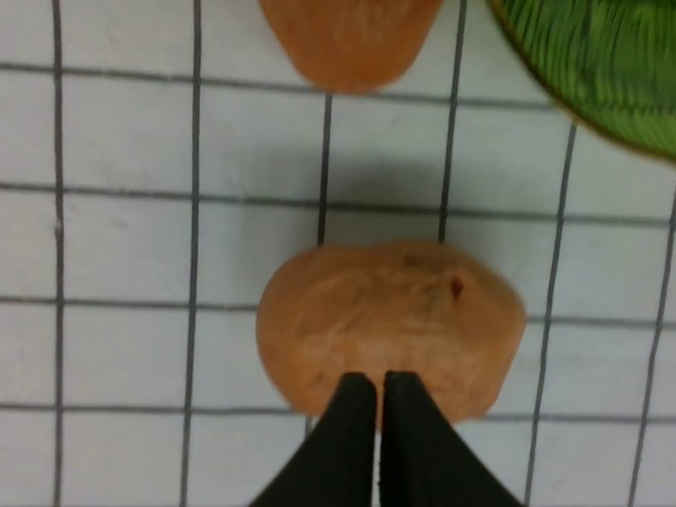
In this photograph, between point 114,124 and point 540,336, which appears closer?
point 114,124

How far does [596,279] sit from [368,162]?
4.20 inches

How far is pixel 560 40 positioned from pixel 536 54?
1.0cm

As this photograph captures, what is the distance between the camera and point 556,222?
0.254 metres

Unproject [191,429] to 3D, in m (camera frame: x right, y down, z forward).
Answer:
(-0.057, 0.069, 0.252)

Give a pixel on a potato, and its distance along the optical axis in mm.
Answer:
[389, 317], 191 mm

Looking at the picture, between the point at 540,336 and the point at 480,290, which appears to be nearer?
the point at 480,290

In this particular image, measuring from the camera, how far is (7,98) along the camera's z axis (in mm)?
230

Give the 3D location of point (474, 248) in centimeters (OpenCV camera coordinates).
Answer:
(5.5, -0.2, 25.3)

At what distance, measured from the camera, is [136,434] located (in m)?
0.251

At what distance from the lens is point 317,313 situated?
19.1 centimetres

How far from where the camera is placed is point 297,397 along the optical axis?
0.201 m

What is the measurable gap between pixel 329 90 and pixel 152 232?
8.5 centimetres

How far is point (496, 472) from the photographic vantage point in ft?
0.874

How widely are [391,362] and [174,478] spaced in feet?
0.380

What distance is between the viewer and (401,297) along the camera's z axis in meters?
0.194

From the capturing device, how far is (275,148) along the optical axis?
240mm

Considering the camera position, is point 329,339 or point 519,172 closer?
point 329,339
